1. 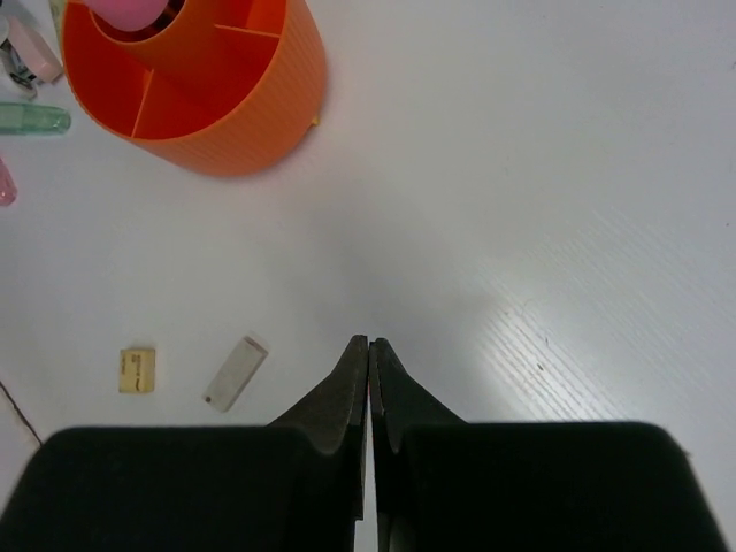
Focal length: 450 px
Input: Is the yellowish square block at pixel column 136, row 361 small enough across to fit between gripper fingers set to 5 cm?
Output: Yep
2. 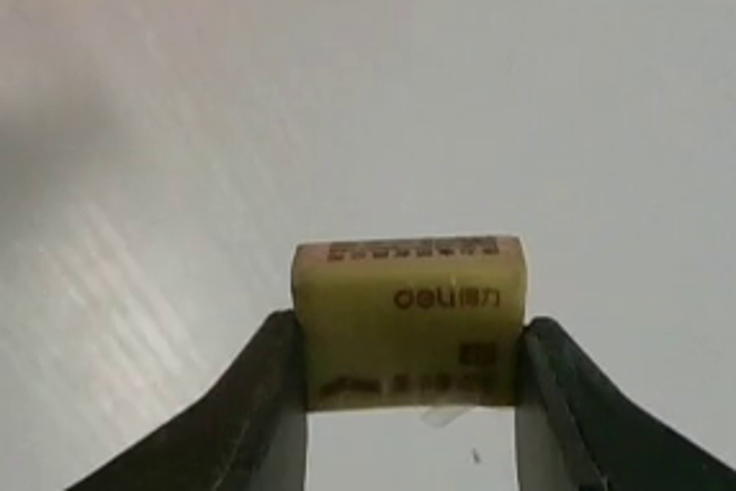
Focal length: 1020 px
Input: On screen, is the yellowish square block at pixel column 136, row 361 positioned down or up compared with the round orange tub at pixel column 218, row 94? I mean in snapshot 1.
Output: Down
